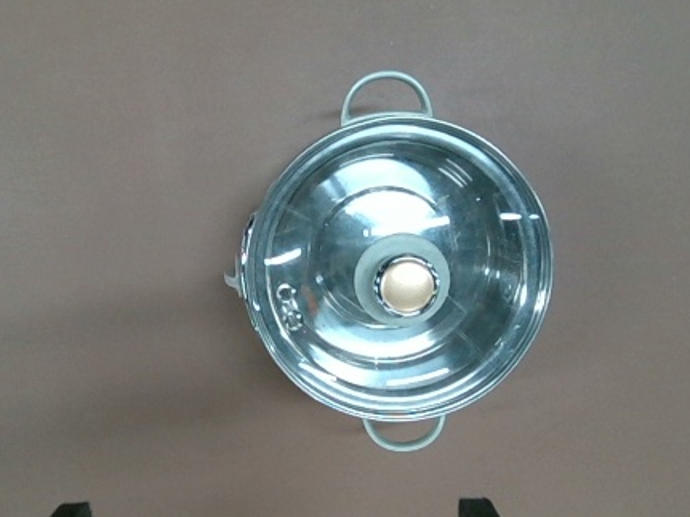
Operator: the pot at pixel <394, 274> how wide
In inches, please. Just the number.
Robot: 9.4
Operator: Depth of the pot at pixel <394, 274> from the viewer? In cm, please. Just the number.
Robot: 43.2
